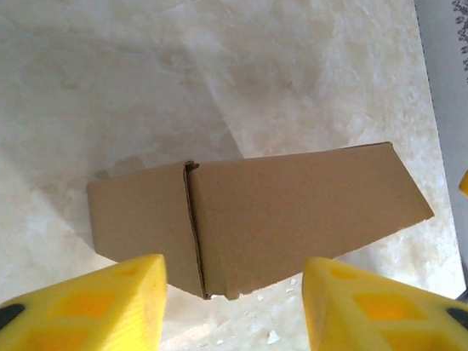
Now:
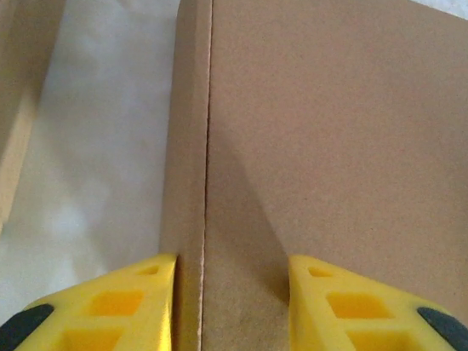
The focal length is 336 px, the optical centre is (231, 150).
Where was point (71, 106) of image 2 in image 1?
out of view
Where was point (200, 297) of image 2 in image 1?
moved
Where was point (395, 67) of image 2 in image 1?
out of view
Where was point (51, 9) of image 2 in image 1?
out of view
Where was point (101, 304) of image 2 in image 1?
on the gripper
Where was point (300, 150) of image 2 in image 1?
out of view
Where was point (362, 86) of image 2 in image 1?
out of view
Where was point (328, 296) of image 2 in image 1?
on the gripper
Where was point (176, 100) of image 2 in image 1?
out of view
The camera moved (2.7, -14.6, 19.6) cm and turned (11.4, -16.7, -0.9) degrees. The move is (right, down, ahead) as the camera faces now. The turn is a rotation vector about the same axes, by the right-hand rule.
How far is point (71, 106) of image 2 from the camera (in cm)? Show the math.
Match in image 1: out of view, so can't triangulate
Depth ≈ 13.7 cm
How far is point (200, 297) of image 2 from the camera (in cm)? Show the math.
Match in image 1: it moved, so can't triangulate
Depth ≈ 8.2 cm
